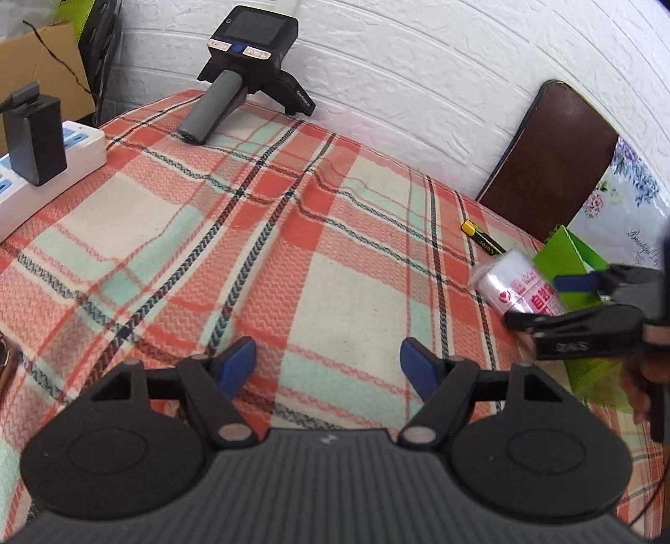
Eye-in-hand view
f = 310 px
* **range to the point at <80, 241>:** 0.160 metres.
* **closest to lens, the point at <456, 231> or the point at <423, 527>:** The point at <423, 527>.
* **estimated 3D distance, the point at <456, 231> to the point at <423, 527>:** 0.339 metres.
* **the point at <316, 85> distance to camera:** 0.398 metres.
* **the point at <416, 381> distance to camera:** 0.117 metres.
